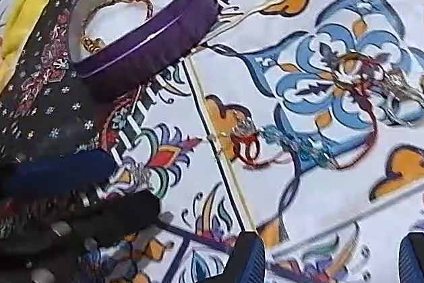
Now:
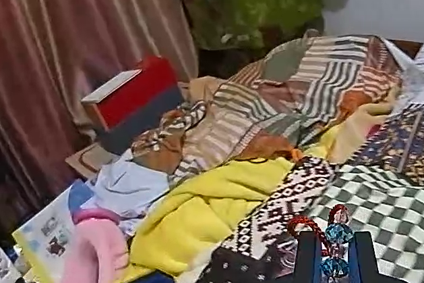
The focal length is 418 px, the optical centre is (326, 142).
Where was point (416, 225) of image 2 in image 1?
out of view
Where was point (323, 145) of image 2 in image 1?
out of view
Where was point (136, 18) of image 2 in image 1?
out of view
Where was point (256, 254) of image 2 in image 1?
out of view
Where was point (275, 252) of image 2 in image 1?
out of view
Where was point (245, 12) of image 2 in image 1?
out of view
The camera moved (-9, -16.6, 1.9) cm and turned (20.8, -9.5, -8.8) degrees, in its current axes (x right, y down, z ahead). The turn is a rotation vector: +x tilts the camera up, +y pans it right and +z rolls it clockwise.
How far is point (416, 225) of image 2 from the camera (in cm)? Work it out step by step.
Same point in image 1: out of view, so can't triangulate
Estimated depth ≈ 36.1 cm
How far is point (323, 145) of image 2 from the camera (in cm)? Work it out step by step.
Same point in image 1: out of view, so can't triangulate
Estimated depth ≈ 70.4 cm
